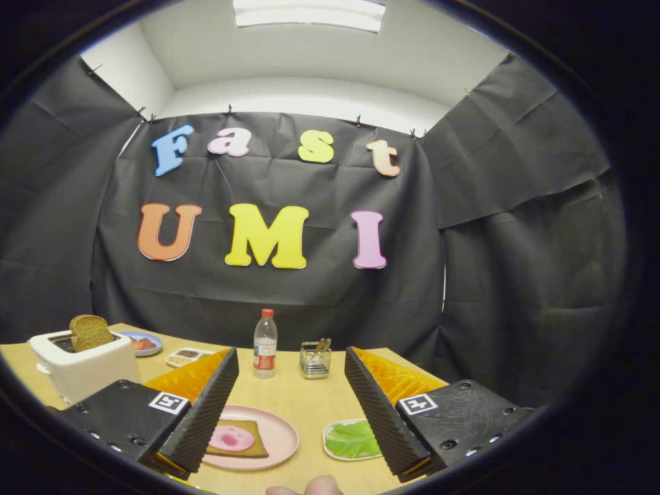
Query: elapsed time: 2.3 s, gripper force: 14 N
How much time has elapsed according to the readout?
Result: The elapsed time is 2.3 s.
Query: What's the z-distance of the table at pixel 295,399 from the camera in centimetres? Round it. Don't use digits.
Result: Thirty-eight centimetres
Query: Give the depth of the surface at 328,212 relative to the camera. Use centimetres. Round it. Don't use digits.
Result: One hundred four centimetres
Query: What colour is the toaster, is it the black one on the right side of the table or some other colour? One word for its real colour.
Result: White
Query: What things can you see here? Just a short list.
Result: Toaster, bread, bottle, plates, green leaves, gripper jaws, letters, black curtains
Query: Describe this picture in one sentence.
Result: A fisheye view shows two black and orange gripper jaws over a wooden table set with food, a toaster and a bottle, in front of black curtains with colourful letters spelling "Fast UMI".
Query: what depth is the surface at 319,148 at
Use centimetres. Round it. Don't use digits.
Result: One hundred nine centimetres
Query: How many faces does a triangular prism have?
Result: Five faces
